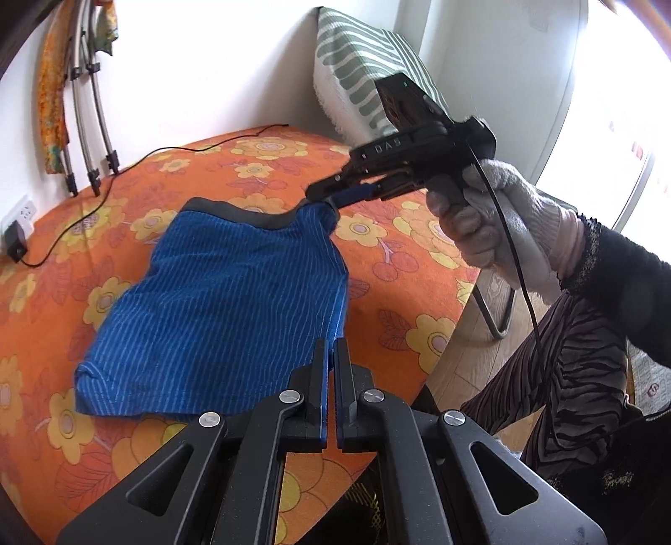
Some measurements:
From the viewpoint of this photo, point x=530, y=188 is 176mm away.
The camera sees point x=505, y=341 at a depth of 696mm.
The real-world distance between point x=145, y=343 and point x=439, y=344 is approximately 249mm.
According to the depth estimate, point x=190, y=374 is 150mm from the camera.
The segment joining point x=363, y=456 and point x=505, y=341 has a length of 787mm.
